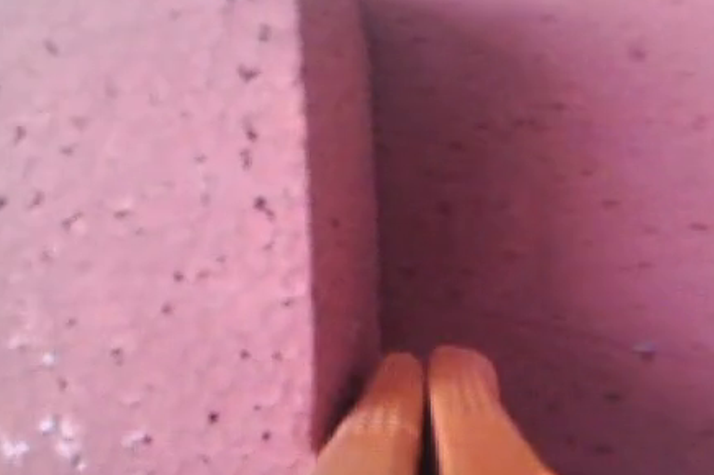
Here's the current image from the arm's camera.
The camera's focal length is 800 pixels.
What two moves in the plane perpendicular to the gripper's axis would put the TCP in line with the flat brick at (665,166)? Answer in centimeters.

right by 4.1 and up by 2.8

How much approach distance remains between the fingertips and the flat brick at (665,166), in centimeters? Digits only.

2.9

